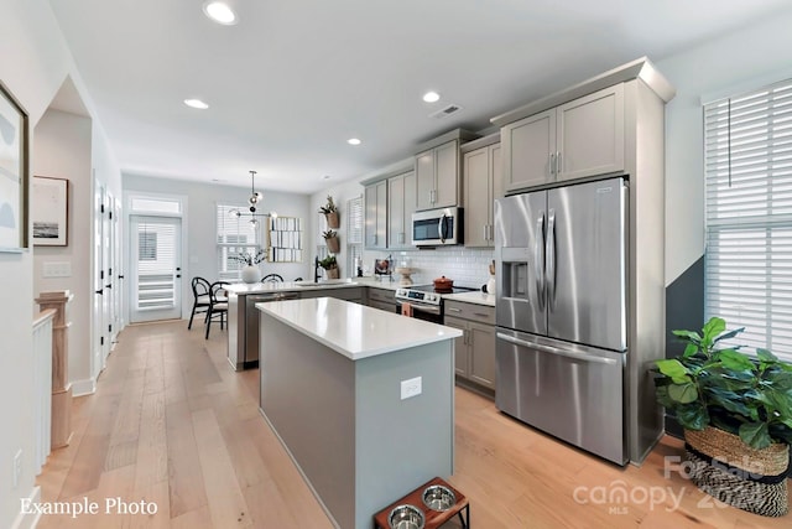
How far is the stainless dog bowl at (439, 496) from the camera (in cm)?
167.5
